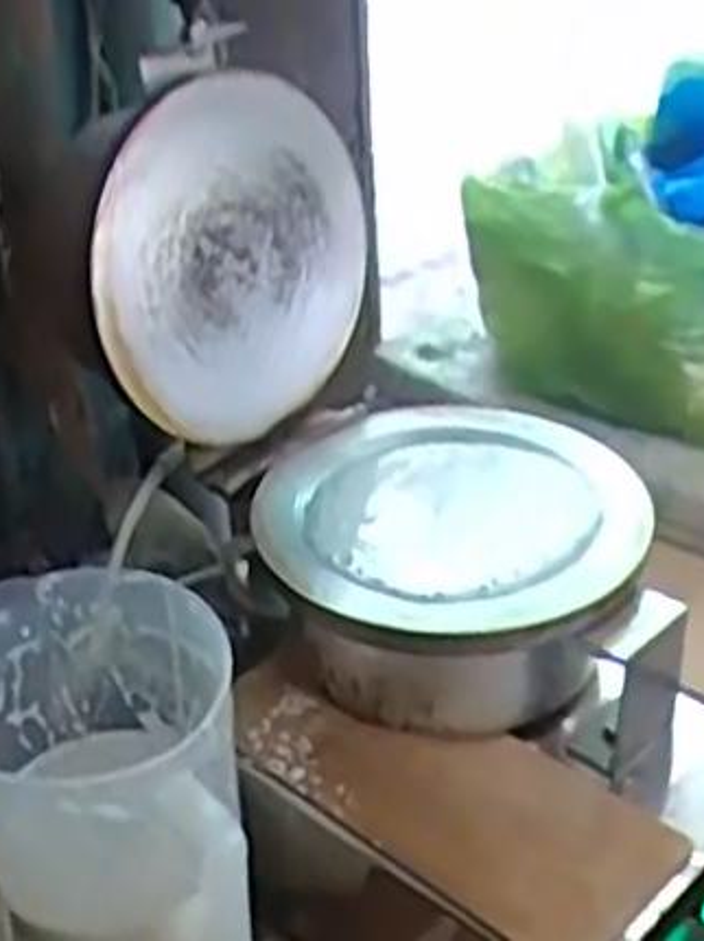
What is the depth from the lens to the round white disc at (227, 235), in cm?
69.8
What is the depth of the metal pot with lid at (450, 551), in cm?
68.4
